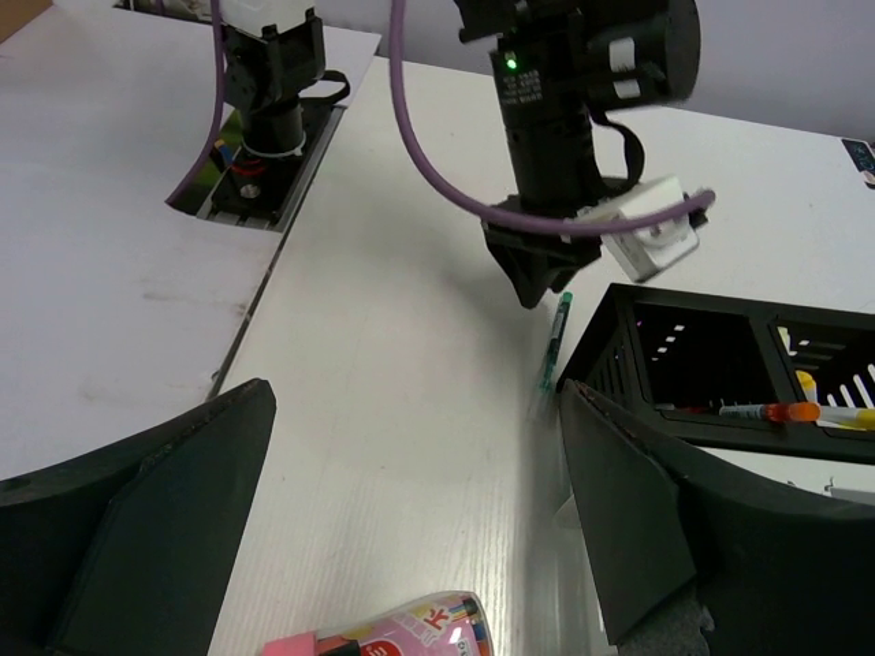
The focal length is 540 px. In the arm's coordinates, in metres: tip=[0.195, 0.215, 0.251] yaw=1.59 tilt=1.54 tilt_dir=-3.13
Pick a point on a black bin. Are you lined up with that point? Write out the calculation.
Black bin: pixel (666, 354)
Going straight down, the gripper lands at: (380, 591)
Gap right in the picture ≈ 0.189 m
Gap up in the picture ≈ 0.143 m
Picture right, in the arm's axes = (cos(yaw), sin(yaw)) = (cos(1.59), sin(1.59)) = (-0.019, 1.000)
Picture up, in the arm's axes = (-sin(yaw), cos(yaw)) = (-1.000, -0.019)
Move = gap right * picture right + gap up * picture up = 0.189 * (-0.019, 1.000) + 0.143 * (-1.000, -0.019) = (-0.147, 0.186) m
Goal = tip + move = (0.195, 0.215) + (-0.147, 0.186) = (0.048, 0.401) m
Length of the move = sqrt((-0.147)^2 + 0.186^2) = 0.237 m
Lined up (within 0.02 m)? 0.237 >= 0.02, so no
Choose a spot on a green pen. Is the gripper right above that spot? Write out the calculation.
Green pen: pixel (561, 321)
Going straight down, the gripper lands at: (380, 591)
Gap right in the picture ≈ 0.144 m
Gap up in the picture ≈ 0.225 m
Picture right, in the arm's axes = (cos(yaw), sin(yaw)) = (cos(1.59), sin(1.59)) = (-0.019, 1.000)
Picture up, in the arm's axes = (-sin(yaw), cos(yaw)) = (-1.000, -0.019)
Move = gap right * picture right + gap up * picture up = 0.144 * (-0.019, 1.000) + 0.225 * (-1.000, -0.019) = (-0.228, 0.140) m
Goal = tip + move = (0.195, 0.215) + (-0.228, 0.140) = (-0.033, 0.355) m
Length of the move = sqrt((-0.228)^2 + 0.140^2) = 0.268 m
Lined up (within 0.02 m)? 0.268 >= 0.02, so no
